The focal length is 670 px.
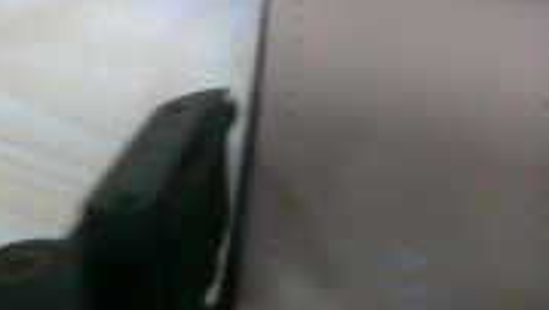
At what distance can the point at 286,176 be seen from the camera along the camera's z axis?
0.287ft

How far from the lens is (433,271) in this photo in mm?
82

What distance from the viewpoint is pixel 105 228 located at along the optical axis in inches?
2.83

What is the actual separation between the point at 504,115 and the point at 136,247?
4.6 cm

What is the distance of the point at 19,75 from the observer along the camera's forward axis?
6.02 inches

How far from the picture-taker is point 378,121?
0.085 m

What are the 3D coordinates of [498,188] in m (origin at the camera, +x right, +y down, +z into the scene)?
(0.028, 0.004, 0.081)

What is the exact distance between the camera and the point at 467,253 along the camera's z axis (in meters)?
0.081

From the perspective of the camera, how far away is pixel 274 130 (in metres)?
0.089

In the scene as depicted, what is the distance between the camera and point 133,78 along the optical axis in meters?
0.144

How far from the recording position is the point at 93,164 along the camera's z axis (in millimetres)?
148

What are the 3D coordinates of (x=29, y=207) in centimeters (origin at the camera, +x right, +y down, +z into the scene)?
(-5.3, 1.1, 15.3)

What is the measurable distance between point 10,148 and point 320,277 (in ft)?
0.314

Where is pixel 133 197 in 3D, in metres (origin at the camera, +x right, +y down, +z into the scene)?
(-0.015, 0.004, 0.074)

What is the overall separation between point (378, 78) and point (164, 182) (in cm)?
3.0

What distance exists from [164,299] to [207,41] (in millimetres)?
75

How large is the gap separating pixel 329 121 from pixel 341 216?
0.49 inches
